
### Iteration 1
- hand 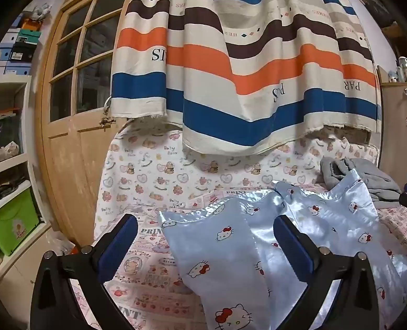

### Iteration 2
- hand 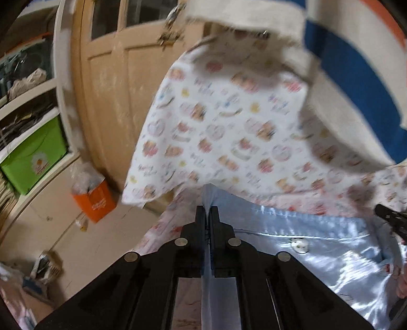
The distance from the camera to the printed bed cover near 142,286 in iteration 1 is fifteen centimetres.
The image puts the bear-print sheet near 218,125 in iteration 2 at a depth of twenty-nine centimetres.
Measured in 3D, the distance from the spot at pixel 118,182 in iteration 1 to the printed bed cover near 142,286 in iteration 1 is thirty-nine centimetres.
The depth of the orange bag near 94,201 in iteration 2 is seventy-five centimetres.
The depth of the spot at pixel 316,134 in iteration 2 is twenty-two centimetres.
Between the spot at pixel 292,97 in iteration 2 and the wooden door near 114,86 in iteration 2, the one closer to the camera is the spot at pixel 292,97 in iteration 2.
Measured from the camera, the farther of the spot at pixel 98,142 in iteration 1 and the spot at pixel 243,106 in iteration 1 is the spot at pixel 98,142 in iteration 1.
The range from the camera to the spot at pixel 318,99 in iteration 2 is sixteen centimetres.
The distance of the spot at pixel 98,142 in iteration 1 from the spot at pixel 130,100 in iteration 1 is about forty-four centimetres.
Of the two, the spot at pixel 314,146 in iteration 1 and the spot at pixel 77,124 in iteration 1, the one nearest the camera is the spot at pixel 314,146 in iteration 1.
